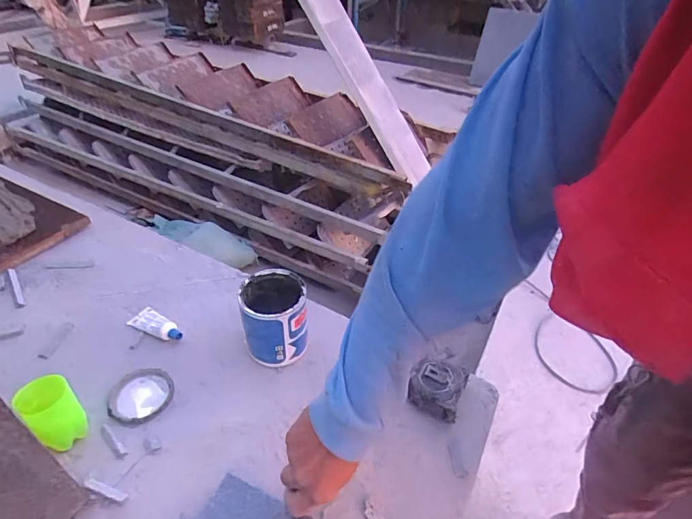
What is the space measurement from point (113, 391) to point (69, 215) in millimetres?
520

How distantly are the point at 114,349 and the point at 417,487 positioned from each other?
0.52 meters

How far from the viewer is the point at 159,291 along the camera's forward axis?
2.591ft

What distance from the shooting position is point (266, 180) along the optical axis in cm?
188.3

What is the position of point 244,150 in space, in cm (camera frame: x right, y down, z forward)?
(-44.2, -47.8, 180.2)

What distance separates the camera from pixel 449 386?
0.60m

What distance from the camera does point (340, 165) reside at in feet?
5.06

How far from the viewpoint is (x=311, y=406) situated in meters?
0.45

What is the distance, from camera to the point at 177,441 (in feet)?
1.85

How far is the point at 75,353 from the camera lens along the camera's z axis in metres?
0.67

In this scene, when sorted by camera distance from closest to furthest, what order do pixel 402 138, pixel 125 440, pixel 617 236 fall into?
pixel 617 236 < pixel 125 440 < pixel 402 138

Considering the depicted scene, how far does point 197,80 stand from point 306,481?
211.1 cm

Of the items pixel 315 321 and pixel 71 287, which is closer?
pixel 315 321

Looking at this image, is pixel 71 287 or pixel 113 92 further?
pixel 113 92

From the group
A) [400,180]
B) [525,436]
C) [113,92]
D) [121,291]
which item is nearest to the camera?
[121,291]

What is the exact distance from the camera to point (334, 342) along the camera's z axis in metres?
0.70

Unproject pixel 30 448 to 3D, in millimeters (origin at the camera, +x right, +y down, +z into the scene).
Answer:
(-308, 185, 403)

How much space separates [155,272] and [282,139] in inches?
37.95

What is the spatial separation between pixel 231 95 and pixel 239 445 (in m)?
1.85

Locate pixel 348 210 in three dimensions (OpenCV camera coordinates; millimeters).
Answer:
(11, -226, 1886)

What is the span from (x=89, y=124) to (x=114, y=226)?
1930mm

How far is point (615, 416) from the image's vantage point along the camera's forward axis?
591 mm

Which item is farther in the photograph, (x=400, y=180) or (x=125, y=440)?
(x=400, y=180)
